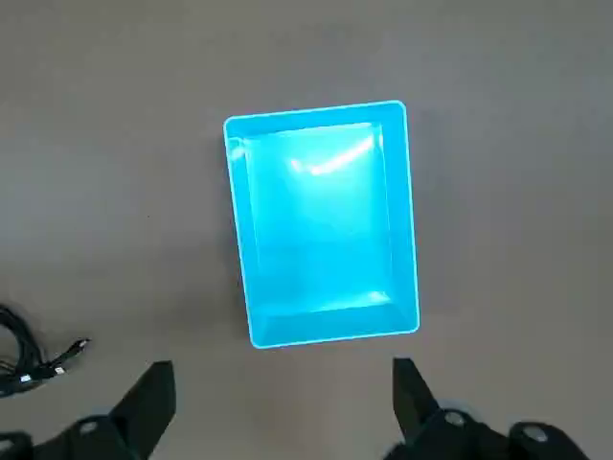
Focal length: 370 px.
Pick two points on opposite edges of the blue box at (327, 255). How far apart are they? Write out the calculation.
True size ≈ 32.2 cm
Edge pixels: (313, 109), (336, 340)
Size in the image = √((336 - 313)² + (340 - 109)²) = 232 px
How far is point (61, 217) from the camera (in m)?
0.596
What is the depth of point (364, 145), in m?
0.588
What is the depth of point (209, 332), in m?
0.624
